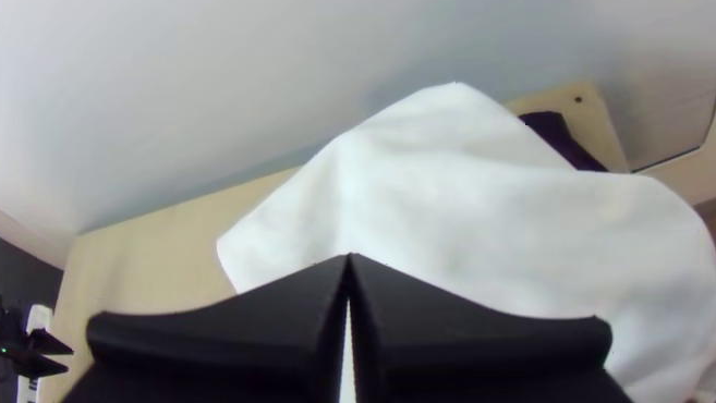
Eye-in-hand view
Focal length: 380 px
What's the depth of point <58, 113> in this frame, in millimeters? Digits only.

447

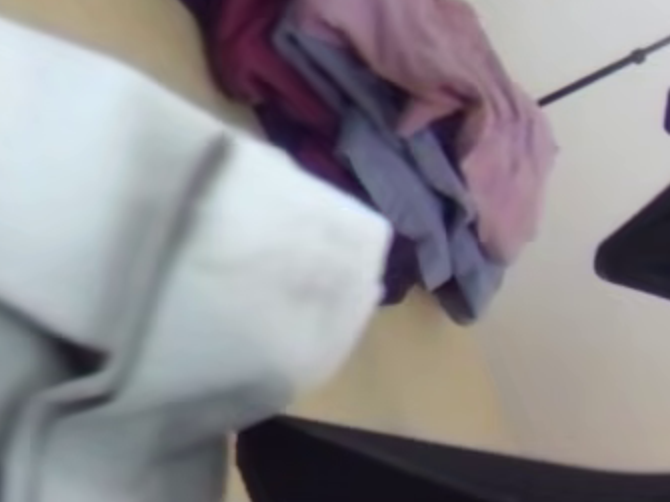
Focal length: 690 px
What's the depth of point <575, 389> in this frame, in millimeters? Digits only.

1627

